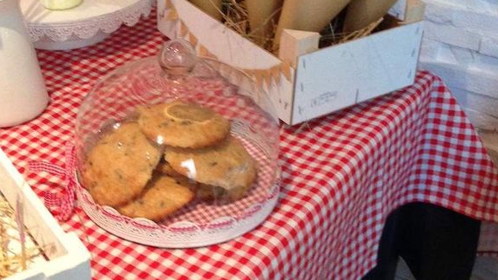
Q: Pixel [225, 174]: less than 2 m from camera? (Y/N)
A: Y
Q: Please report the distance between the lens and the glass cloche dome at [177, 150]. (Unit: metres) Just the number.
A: 1.472
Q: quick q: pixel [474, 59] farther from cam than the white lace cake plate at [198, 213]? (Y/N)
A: Y
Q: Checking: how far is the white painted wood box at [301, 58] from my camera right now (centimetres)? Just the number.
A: 162.7
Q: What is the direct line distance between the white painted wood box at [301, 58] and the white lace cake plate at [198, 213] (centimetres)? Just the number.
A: 30.0
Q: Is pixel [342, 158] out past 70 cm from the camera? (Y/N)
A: Y
